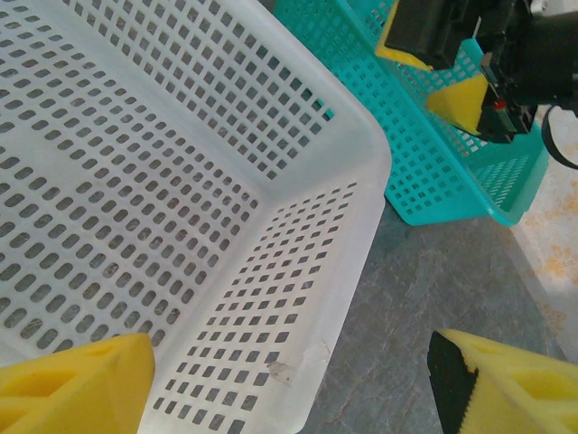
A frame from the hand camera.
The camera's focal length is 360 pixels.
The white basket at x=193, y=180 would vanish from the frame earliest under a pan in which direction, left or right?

Right.

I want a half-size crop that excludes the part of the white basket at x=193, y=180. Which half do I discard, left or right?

Left.

